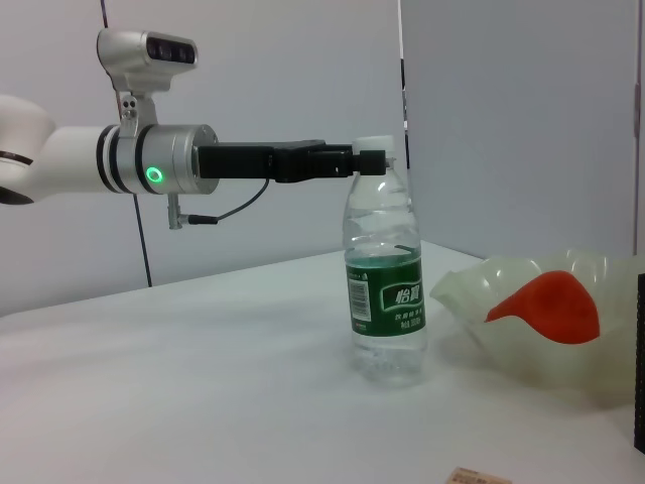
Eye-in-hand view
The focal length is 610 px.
**Question:** What's the z-distance of the orange @ x=549, y=308 from the camera? No need to be exact.
**Answer:** Looks like 48 cm.

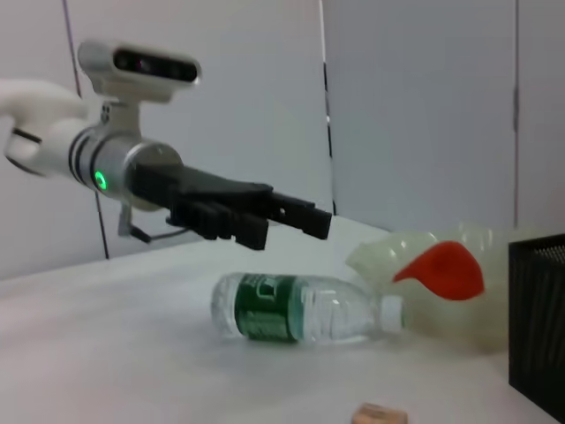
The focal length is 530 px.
**Question:** What's the z-distance of the bottle @ x=304, y=310 from the camera? No need to be exact.
**Answer:** Looks like 47 cm.

